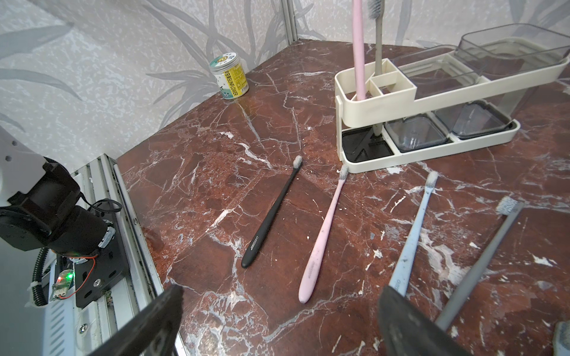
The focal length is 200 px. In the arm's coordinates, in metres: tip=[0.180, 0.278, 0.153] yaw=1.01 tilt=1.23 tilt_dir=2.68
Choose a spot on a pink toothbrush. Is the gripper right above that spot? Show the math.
Pink toothbrush: pixel (313, 265)
Spot straight below the gripper: (317, 338)
Error right in the picture ≈ 0.004 m
Error up in the picture ≈ 0.063 m
Picture right, in the arm's axes = (cos(yaw), sin(yaw)) = (cos(1.01), sin(1.01)) = (0.532, 0.847)
Picture up, in the arm's axes = (-sin(yaw), cos(yaw)) = (-0.847, 0.532)
Move = error right × picture right + error up × picture up = 0.004 × (0.532, 0.847) + 0.063 × (-0.847, 0.532) = (-0.051, 0.037) m
Goal = tip + move = (0.180, 0.278) + (-0.051, 0.037) = (0.129, 0.315) m
Distance to move = √((-0.051)² + 0.037²) = 0.063 m
Lined up (within 0.02 m)? 0.063 ≥ 0.02, so no
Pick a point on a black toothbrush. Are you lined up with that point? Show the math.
Black toothbrush: pixel (254, 246)
Spot straight below the gripper: (317, 338)
Error right in the picture ≈ -0.070 m
Error up in the picture ≈ 0.092 m
Picture right, in the arm's axes = (cos(yaw), sin(yaw)) = (cos(1.01), sin(1.01)) = (0.532, 0.847)
Picture up, in the arm's axes = (-sin(yaw), cos(yaw)) = (-0.847, 0.532)
Move = error right × picture right + error up × picture up = -0.070 × (0.532, 0.847) + 0.092 × (-0.847, 0.532) = (-0.115, -0.010) m
Goal = tip + move = (0.180, 0.278) + (-0.115, -0.010) = (0.065, 0.268) m
Distance to move = √((-0.115)² + (-0.010)²) = 0.115 m
Lined up (within 0.02 m)? 0.115 ≥ 0.02, so no
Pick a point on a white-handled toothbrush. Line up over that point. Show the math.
White-handled toothbrush: pixel (402, 271)
Spot straight below the gripper: (317, 338)
Error right in the picture ≈ 0.095 m
Error up in the picture ≈ 0.049 m
Picture right, in the arm's axes = (cos(yaw), sin(yaw)) = (cos(1.01), sin(1.01)) = (0.532, 0.847)
Picture up, in the arm's axes = (-sin(yaw), cos(yaw)) = (-0.847, 0.532)
Move = error right × picture right + error up × picture up = 0.095 × (0.532, 0.847) + 0.049 × (-0.847, 0.532) = (0.009, 0.107) m
Goal = tip + move = (0.180, 0.278) + (0.009, 0.107) = (0.189, 0.385) m
Distance to move = √(0.009² + 0.107²) = 0.107 m
Lined up already (within 0.02 m)? 0.107 ≥ 0.02, so no
